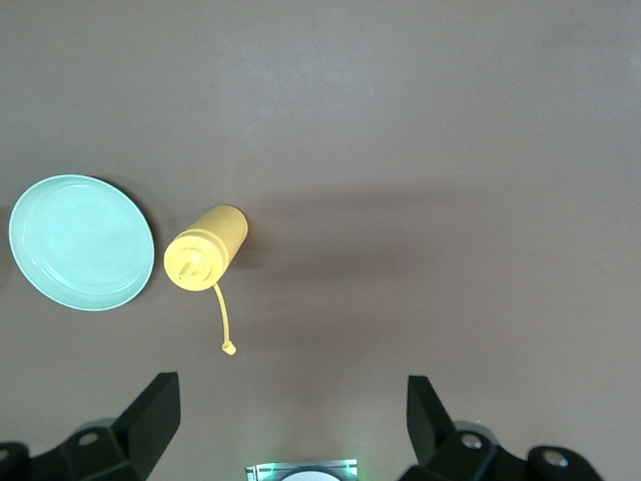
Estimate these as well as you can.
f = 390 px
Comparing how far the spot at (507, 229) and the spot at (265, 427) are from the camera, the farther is the spot at (265, 427).
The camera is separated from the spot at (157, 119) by 519 mm.
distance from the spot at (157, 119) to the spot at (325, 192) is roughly 246 mm
